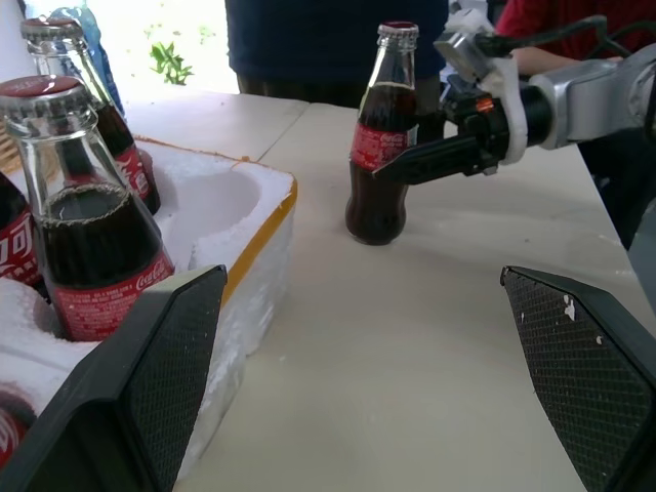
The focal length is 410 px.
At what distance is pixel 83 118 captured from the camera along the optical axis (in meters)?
0.143

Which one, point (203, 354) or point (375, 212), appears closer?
point (203, 354)

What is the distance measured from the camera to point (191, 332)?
0.265ft

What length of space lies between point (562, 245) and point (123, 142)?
14.96 inches

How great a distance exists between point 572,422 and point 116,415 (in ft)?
0.257

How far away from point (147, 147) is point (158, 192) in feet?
0.123

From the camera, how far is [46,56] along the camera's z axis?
215mm

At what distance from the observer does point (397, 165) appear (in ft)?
1.023

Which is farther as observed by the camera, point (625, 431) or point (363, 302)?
point (363, 302)

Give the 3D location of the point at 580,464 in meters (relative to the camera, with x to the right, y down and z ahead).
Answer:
(0.045, 0.039, 0.071)

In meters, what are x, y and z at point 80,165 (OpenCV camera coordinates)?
(-0.092, -0.031, 0.149)

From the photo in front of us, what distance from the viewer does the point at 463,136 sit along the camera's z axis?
0.304 m

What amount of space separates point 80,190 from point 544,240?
0.384 meters

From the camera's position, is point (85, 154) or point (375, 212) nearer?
point (85, 154)

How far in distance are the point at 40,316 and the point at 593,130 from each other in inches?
15.02

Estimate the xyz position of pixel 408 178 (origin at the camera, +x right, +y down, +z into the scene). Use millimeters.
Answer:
(63, -54, 315)

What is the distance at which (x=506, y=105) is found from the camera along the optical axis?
0.976ft

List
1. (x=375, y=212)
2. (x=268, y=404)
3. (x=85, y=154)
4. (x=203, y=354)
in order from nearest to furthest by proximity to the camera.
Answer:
(x=203, y=354)
(x=85, y=154)
(x=268, y=404)
(x=375, y=212)

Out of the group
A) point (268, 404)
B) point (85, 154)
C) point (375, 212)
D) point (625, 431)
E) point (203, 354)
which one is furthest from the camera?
point (375, 212)

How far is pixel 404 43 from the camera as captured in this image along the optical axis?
28.1cm

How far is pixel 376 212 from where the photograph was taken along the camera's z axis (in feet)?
1.144

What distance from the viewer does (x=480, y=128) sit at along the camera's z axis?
0.302 metres

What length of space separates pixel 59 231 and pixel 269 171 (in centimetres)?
13.8
